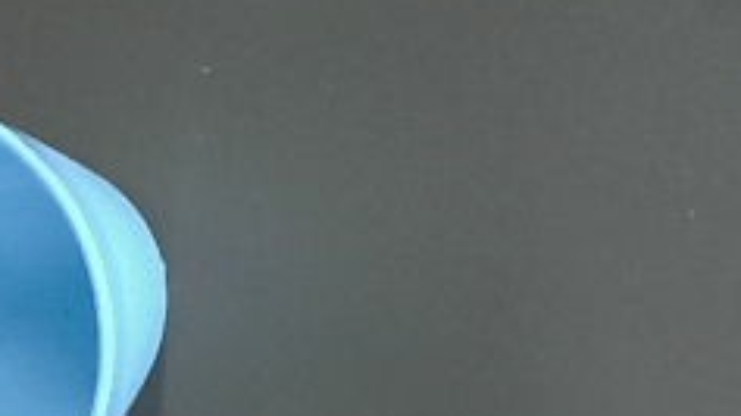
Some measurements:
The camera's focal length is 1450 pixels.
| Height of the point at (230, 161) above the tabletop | 0.0 cm |
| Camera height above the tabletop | 29.1 cm |
